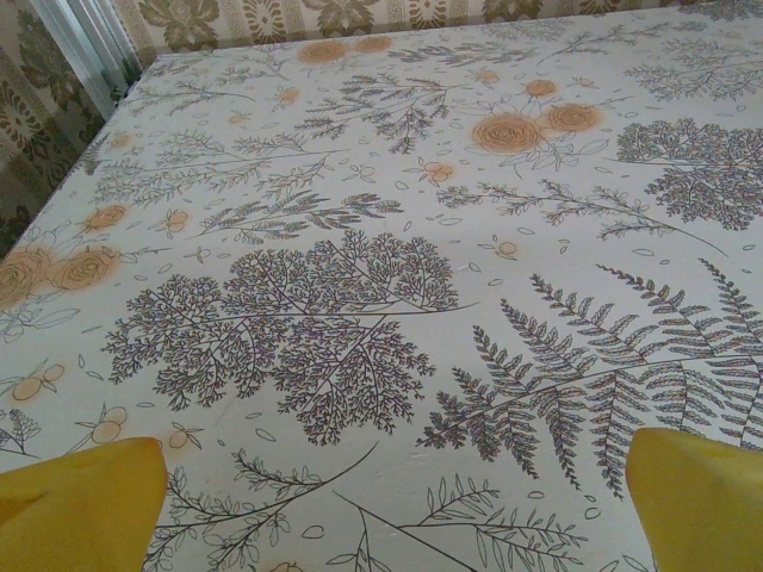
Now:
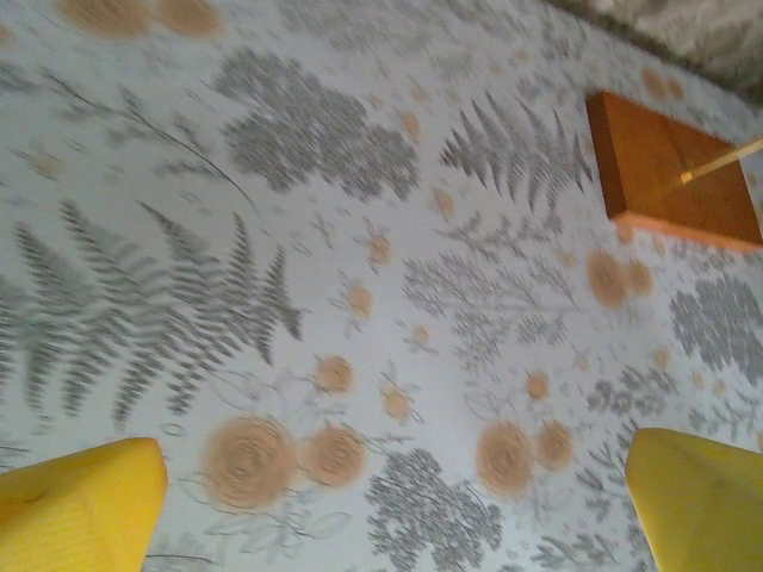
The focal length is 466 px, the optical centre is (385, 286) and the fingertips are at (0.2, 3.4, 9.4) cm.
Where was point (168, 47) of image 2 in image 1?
[566, 143]
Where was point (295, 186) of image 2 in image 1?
[752, 220]
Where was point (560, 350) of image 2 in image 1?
out of view
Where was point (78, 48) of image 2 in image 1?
[502, 164]
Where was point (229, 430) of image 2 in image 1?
out of view
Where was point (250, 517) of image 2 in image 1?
out of view
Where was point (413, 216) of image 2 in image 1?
out of view
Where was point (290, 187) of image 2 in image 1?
[748, 222]
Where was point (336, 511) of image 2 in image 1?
out of view
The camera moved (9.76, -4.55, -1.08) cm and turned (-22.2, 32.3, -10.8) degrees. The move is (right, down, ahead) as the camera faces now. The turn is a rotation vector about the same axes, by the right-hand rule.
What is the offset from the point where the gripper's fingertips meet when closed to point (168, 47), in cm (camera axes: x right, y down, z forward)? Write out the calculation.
Same point in image 1: (566, 143)
Lens distortion: small
Without the rotation = (566, 143) rotated by (22.2, -32.3, 10.8) degrees = (346, -57)
Disparity in x = 346 - 168 = 178 px
Pixels from centre = 346 - 385 = -39 px
Depth = (focal length * move right - pixels from centre * move ahead) / disparity = (466 * 9.76 - (-39) * (-1.08)) / 178 = (4548.16 - 42.12) / 178 = 4506.04 / 178 = 25.3 cm
Right of the camera ~ -11.9 cm
Down from the camera ~ -13.2 cm
Offset = (right, down, depth) - fingertips = (-11.9, -13.2, 25.3) - (0.2, 3.4, 9.4) = (-12.1, -16.6, 15.9) cm
Between the fingers? no
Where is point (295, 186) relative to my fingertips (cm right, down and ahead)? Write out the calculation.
Same point in image 1: (752, 220)
Lens distortion: small
Without the rotation = (752, 220) rotated by (22.2, -32.3, 10.8) degrees = (469, 94)
Disparity in x = 469 - 295 = 174 px
Pixels from centre = 469 - 385 = 84 px
Depth = (focal length * move right - pixels from centre * move ahead) / disparity = (466 * 9.76 - 84 * (-1.08)) / 174 = (4548.16 - (-90.72)) / 174 = 4638.88 / 174 = 26.7 cm
Right of the camera = (x - centre x) * depth / focal length = (295 - 385) * 26.7 / 466 = -5.2 cm
Down from the camera = (y - centre y) * depth / focal length = (186 - 286) * 26.7 / 466 = -5.7 cm
Offset = (right, down, depth) - fingertips = (-5.2, -5.7, 26.7) - (0.2, 3.4, 9.4) = (-5.4, -9.1, 17.3) cm
Between the fingers? no
